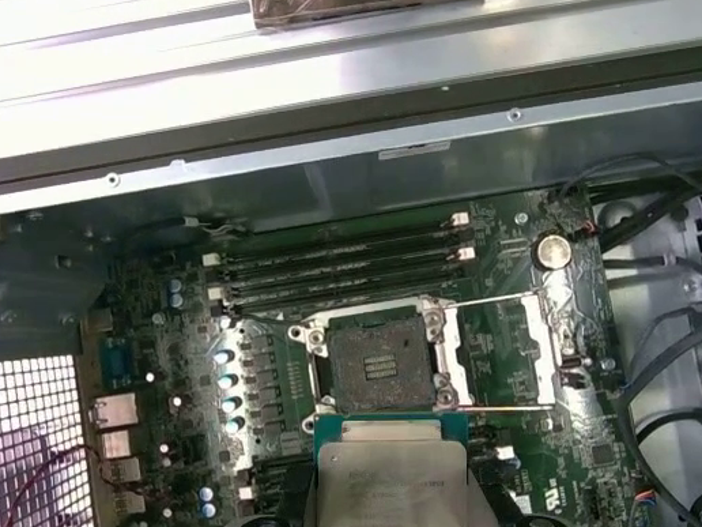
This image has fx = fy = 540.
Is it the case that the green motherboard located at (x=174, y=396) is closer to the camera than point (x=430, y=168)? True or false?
false

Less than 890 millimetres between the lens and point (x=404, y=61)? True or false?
true

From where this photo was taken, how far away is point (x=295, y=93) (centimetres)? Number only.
36.2

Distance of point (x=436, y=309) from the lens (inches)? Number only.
12.5

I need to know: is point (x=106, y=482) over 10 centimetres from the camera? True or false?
true

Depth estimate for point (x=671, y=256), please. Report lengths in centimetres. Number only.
33.1

